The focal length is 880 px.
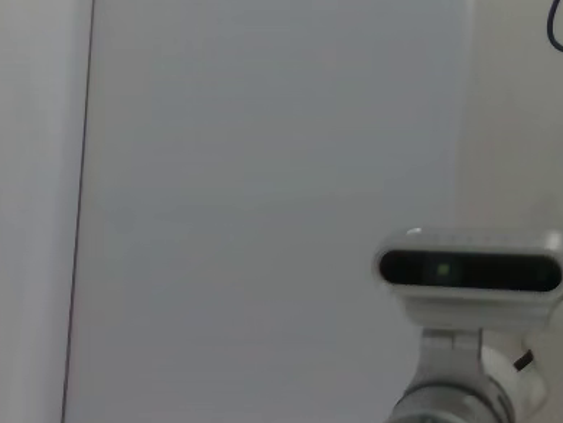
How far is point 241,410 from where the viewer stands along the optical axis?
868mm

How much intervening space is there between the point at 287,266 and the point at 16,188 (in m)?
0.27

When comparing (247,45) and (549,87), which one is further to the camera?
(549,87)

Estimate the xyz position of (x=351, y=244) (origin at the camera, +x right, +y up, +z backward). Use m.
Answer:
(0.067, -0.032, -0.841)

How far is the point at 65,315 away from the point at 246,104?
28.3 cm

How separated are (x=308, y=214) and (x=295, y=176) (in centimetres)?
3.8

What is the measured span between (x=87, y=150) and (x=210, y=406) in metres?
0.28

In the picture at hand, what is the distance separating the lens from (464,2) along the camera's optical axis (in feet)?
2.70

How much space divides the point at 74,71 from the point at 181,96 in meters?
0.11

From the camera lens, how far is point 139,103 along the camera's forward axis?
853mm

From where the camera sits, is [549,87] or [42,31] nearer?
[42,31]

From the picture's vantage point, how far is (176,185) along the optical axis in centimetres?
86.8

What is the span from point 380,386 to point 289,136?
0.830ft

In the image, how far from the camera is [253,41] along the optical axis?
0.84 metres

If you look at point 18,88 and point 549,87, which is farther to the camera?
point 549,87

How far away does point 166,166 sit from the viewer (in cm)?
86.6

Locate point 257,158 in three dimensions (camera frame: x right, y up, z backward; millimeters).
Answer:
(-23, 52, -855)

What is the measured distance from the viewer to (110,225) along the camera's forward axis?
881 millimetres

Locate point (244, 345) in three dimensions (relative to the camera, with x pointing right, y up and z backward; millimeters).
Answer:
(-36, -133, -866)

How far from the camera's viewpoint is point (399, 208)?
0.83 m

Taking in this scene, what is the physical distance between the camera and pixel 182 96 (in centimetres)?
84.7
